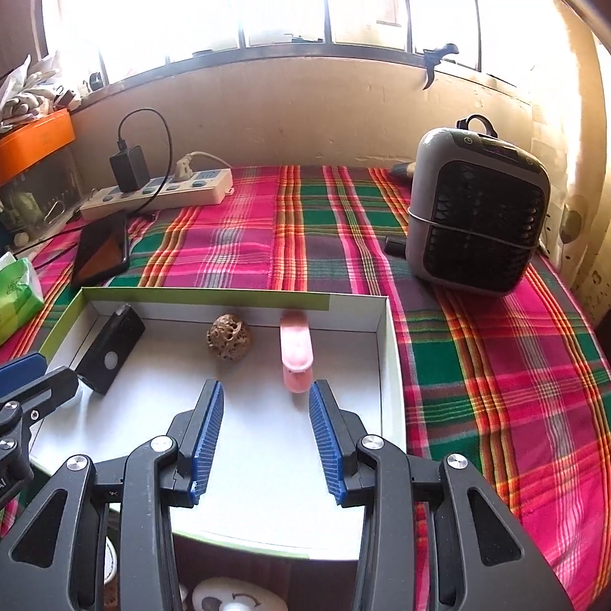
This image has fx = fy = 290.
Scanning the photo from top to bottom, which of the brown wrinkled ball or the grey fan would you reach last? the brown wrinkled ball
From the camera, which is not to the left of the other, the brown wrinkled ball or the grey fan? the grey fan
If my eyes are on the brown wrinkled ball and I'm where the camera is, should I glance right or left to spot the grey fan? right
